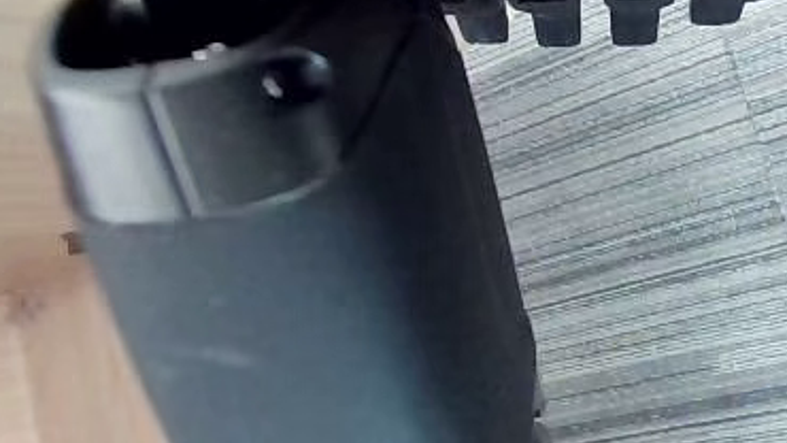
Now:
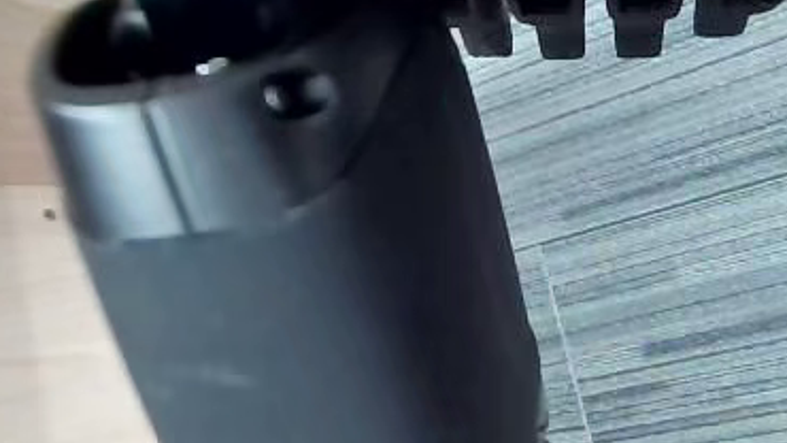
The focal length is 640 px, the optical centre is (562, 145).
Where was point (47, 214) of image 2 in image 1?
out of view
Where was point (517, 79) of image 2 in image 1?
hidden
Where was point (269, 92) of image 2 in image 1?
on the gripper
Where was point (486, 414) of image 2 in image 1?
on the gripper
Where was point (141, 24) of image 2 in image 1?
on the gripper
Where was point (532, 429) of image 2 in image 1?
on the gripper
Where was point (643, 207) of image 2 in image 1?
hidden
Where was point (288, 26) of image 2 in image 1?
on the gripper
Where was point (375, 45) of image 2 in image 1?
on the gripper
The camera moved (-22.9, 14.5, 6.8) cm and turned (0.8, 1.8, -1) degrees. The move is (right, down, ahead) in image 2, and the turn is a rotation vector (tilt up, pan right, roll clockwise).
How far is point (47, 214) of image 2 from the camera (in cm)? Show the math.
In image 1: out of view, so can't triangulate
Estimated depth ≈ 63.9 cm
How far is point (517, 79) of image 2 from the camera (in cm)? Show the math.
In image 1: hidden, so can't triangulate
Estimated depth ≈ 66.6 cm
